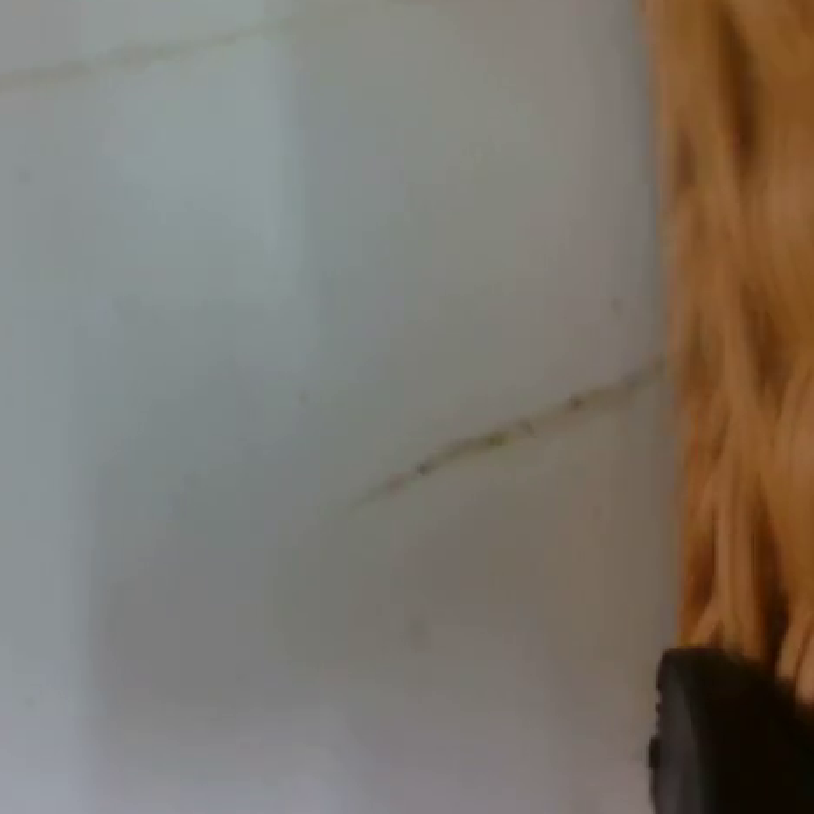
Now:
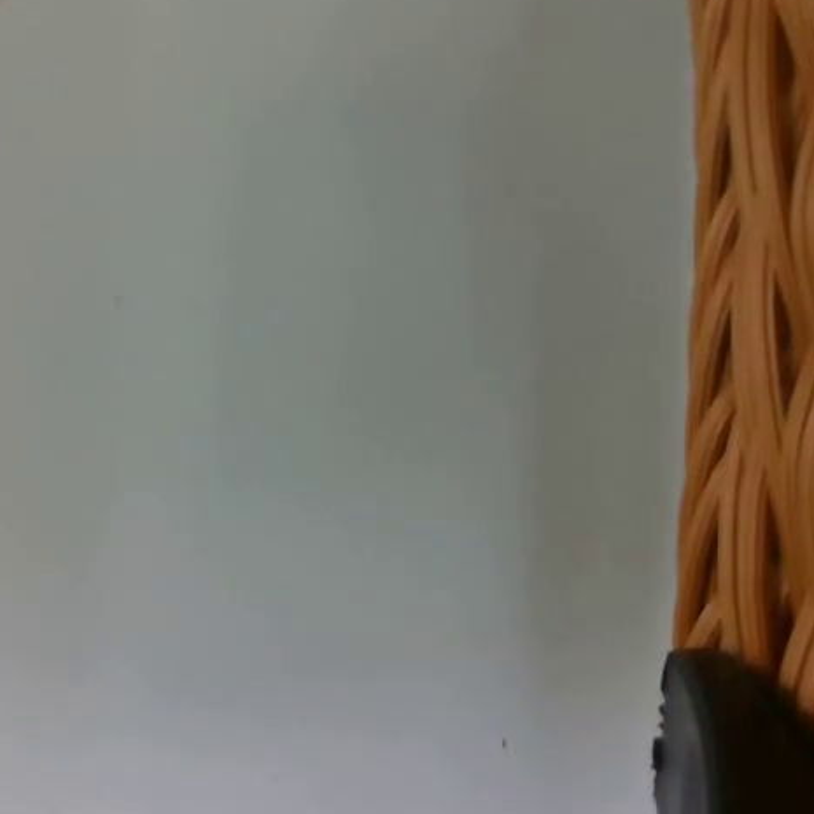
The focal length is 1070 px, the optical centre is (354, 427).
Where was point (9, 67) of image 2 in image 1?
out of view
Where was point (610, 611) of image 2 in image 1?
out of view
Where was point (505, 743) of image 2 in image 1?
out of view
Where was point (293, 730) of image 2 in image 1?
out of view
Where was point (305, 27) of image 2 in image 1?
out of view
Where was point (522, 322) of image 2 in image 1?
out of view
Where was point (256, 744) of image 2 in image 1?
out of view
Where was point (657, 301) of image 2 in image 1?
out of view
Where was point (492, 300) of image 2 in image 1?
out of view
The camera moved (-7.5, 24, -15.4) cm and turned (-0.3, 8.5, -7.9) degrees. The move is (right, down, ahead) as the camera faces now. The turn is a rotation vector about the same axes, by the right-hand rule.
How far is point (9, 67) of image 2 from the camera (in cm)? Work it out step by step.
In image 1: out of view, so can't triangulate
Depth ≈ 24.0 cm
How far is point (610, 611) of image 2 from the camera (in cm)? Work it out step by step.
In image 1: out of view, so can't triangulate
Depth ≈ 31.1 cm
